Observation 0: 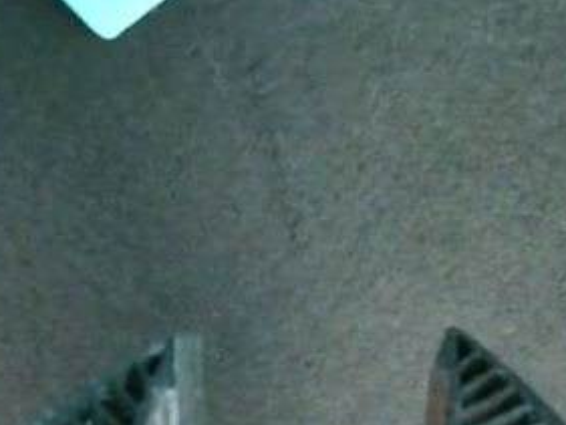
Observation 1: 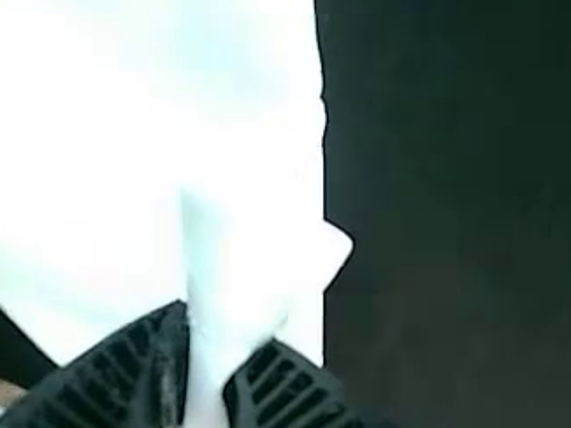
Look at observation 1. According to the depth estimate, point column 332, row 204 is 23.5cm from the camera.
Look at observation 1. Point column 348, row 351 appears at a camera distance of 24.8cm.
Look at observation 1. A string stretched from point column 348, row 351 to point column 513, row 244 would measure 6.1cm.
